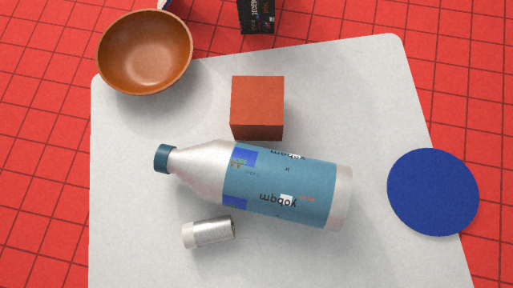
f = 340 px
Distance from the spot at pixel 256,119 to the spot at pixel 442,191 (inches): 8in
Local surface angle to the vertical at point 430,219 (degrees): 90 deg
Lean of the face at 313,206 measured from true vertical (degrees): 58 deg
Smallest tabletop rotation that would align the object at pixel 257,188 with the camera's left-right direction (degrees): 13 deg
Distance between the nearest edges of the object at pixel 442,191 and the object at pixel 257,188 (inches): 2in
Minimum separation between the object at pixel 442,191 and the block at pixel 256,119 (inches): 5in
